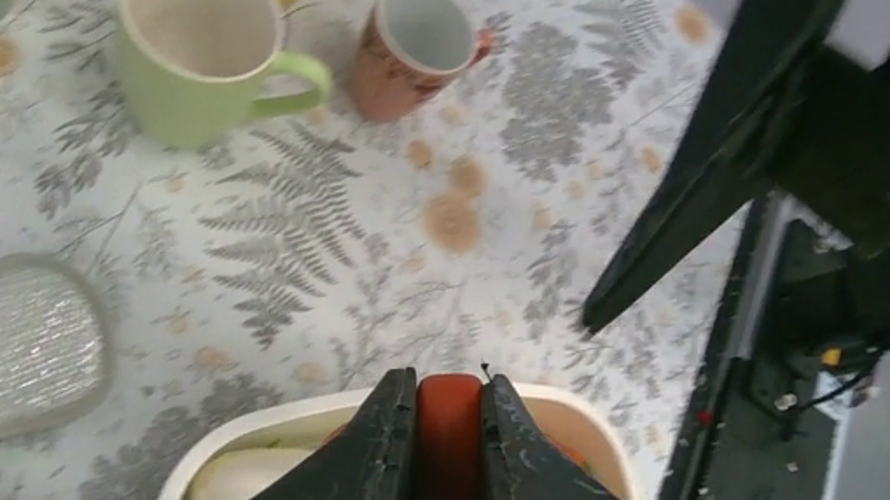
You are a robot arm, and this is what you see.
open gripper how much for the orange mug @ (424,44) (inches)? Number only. 2.4
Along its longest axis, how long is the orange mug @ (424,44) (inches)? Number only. 3.7
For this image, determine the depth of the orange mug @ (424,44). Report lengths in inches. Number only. 19.4
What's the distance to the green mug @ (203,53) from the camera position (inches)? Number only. 17.9
